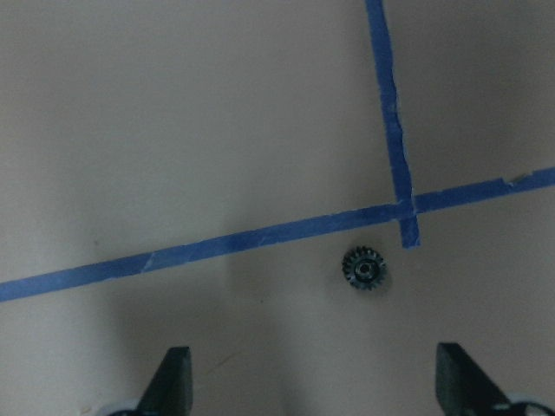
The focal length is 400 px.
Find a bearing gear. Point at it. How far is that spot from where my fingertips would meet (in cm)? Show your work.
Where the fingertips would meet: pixel (311, 353), depth ≈ 16.0 cm
Bearing gear: pixel (362, 263), depth ≈ 21.5 cm
Forward = object depth - fingertip depth = 21.5 - 16.0 = 5.5 cm
Right of the fingertips ≈ 3.2 cm
Down from the fingertips ≈ -2.8 cm
Total distance = sqrt(forward^2 + right^2 + down^2) = sqrt(5.5^2 + 3.2^2 + (-2.8)^2) = 7.0 cm
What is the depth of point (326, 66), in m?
0.206
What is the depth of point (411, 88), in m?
0.209
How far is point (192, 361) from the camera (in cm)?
21.9
